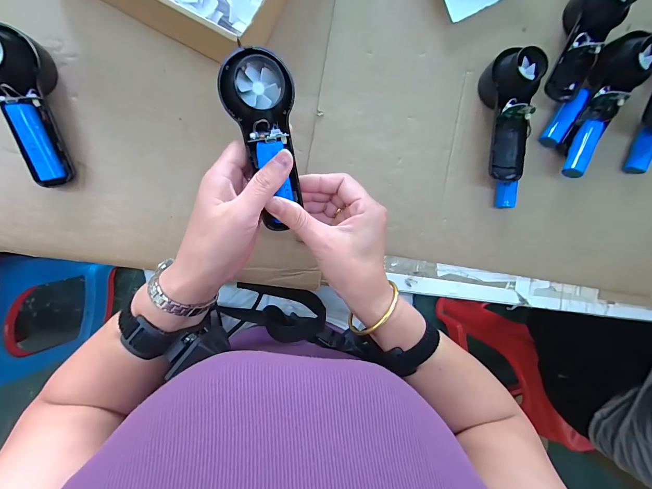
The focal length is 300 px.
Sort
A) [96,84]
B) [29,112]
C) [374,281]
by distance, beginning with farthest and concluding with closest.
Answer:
1. [96,84]
2. [29,112]
3. [374,281]

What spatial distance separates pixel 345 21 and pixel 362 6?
27 mm

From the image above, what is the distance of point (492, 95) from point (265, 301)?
0.38 m

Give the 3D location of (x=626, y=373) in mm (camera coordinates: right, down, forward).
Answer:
(567, 244, 567)

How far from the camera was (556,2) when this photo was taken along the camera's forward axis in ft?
1.25

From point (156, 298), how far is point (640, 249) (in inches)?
23.17

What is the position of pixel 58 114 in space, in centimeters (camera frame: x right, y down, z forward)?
(-29.1, -14.1, 32.7)

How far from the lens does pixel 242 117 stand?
254 mm

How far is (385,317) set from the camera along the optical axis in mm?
273

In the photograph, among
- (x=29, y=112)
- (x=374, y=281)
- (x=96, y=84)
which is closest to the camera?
(x=374, y=281)

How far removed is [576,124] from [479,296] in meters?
0.24

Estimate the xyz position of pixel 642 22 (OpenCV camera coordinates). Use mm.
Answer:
(414, -290, 393)

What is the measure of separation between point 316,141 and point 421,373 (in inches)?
10.99

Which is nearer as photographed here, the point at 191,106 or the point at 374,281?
the point at 374,281

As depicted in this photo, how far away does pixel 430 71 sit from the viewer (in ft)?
1.21

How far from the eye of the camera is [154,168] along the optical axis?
0.35 meters

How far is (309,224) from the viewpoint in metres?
0.26

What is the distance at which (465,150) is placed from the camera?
0.38 metres

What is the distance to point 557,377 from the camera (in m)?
0.65

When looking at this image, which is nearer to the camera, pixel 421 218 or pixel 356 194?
pixel 356 194

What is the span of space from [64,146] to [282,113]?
0.24 meters

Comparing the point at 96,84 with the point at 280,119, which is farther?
the point at 96,84

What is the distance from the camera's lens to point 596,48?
35.1 centimetres
